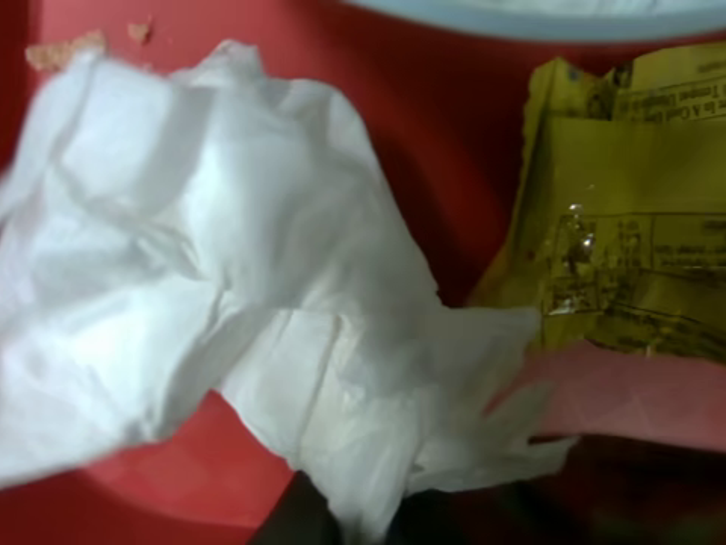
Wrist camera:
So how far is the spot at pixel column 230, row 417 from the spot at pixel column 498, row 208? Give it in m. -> 0.07 m
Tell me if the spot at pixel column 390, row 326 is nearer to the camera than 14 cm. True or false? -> True
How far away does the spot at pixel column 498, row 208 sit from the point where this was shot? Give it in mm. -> 93 mm
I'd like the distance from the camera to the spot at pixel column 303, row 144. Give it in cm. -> 6 cm
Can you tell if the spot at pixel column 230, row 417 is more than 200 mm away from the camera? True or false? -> False
